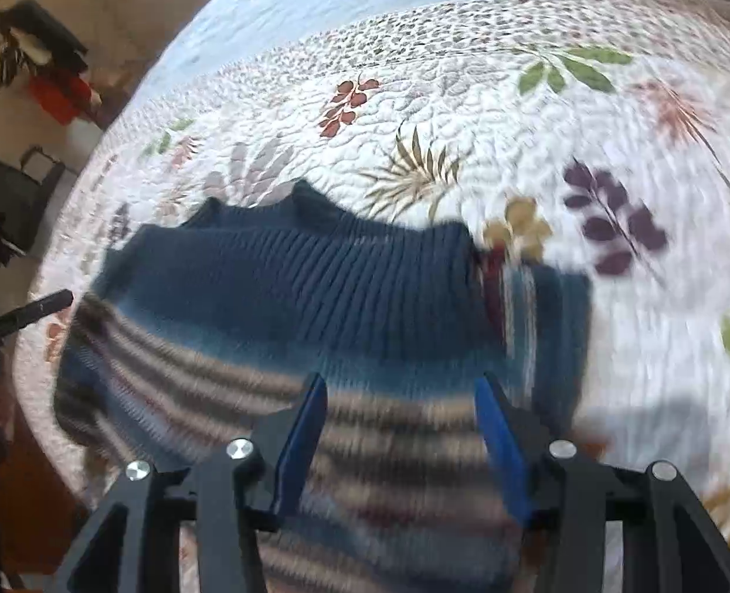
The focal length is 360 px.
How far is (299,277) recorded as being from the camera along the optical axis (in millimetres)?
230

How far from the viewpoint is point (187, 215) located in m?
0.360

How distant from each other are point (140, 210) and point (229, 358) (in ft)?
1.129

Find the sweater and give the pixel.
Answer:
[311, 290]

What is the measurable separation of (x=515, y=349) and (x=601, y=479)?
0.379 ft

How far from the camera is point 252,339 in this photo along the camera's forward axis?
0.764ft

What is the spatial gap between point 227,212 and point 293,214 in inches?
3.36

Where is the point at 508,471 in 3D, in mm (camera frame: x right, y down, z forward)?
(36, 45, 78)

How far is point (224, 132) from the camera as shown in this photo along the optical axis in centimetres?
40.8

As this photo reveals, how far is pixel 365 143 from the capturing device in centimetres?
28.0

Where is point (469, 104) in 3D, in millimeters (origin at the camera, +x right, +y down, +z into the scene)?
(82, -158, 255)

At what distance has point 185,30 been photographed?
0.821 metres

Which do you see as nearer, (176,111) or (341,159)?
(341,159)

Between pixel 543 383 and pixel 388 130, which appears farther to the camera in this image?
pixel 388 130

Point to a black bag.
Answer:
[6, 196]

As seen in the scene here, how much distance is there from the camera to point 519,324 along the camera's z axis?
0.175 m

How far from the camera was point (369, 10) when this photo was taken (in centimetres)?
41.5

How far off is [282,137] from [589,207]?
29.3 cm

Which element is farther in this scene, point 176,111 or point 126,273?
point 176,111
